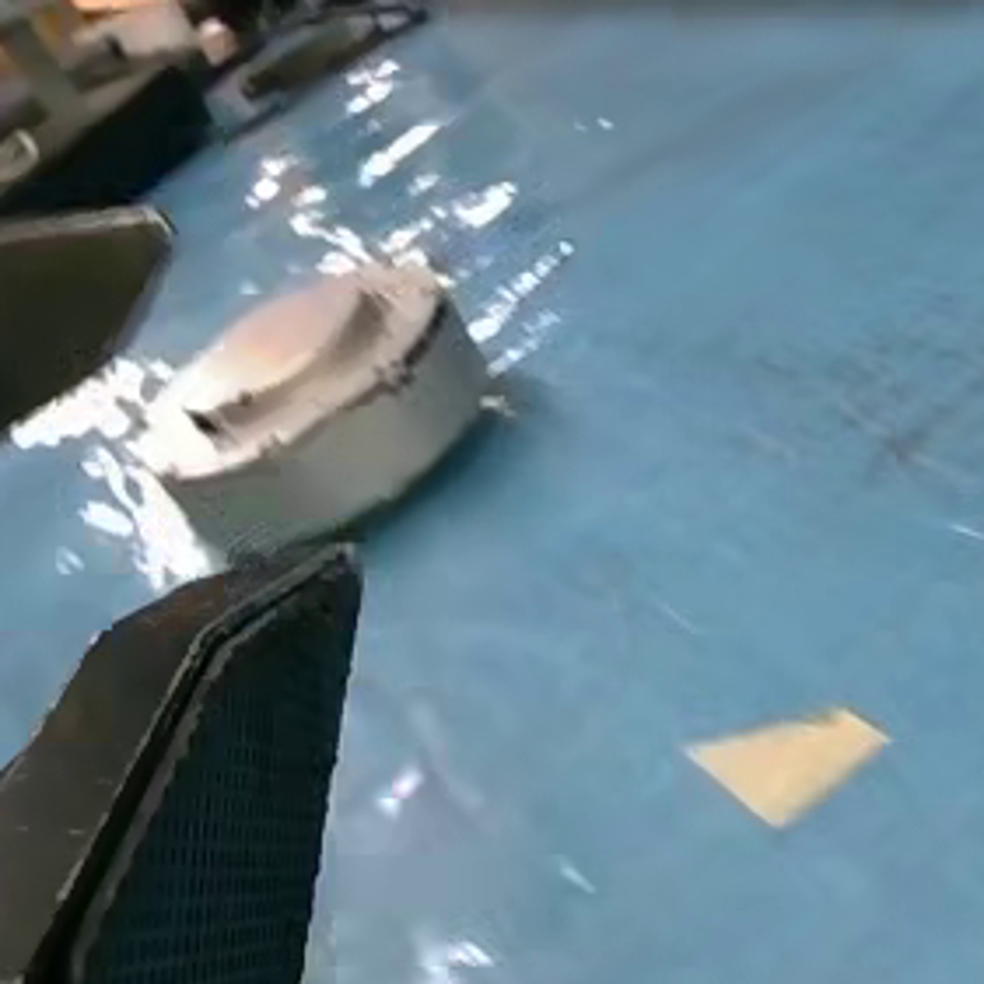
Would you say the lidded motor housing at [313, 404] is wider than 67 mm? Return a boolean. Answer: True
